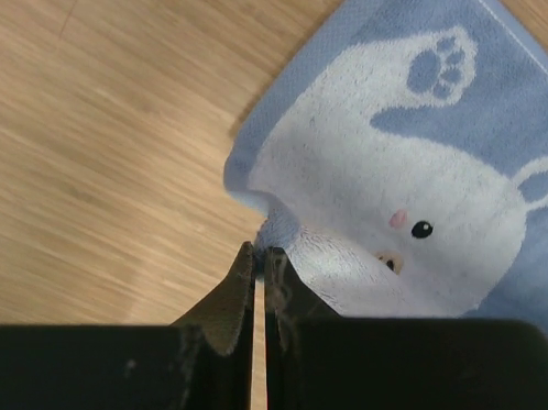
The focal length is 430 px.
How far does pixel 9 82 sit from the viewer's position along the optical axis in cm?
21.0

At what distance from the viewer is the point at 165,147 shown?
0.760ft

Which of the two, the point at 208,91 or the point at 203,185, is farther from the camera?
the point at 203,185

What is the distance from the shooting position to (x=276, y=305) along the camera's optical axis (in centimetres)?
9.1

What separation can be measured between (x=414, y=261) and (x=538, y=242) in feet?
0.258

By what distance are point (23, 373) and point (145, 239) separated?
0.791 ft

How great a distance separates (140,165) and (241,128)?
2.38 inches

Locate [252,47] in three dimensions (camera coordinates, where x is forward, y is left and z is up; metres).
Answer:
(0.204, 0.010, 0.075)

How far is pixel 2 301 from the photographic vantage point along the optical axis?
0.956 ft

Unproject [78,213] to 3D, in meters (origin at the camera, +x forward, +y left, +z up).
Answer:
(0.253, 0.115, -0.005)

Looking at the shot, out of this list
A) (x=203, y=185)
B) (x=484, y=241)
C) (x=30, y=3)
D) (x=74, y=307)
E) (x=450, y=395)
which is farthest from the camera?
(x=74, y=307)

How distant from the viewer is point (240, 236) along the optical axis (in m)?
0.266

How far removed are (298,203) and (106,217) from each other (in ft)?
0.374

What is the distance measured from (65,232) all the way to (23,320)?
9.2 cm

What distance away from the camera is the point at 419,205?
25.4cm

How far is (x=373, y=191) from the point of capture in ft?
0.816

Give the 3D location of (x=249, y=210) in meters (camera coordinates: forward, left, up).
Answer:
(0.255, 0.015, -0.003)

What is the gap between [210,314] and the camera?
8.5 cm

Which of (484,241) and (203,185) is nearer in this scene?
(203,185)

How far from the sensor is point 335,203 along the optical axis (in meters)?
0.252

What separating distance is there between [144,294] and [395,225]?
0.170 meters

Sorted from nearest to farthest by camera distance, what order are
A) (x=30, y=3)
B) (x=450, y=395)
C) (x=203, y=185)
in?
1. (x=450, y=395)
2. (x=30, y=3)
3. (x=203, y=185)

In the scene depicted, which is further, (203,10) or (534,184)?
(534,184)
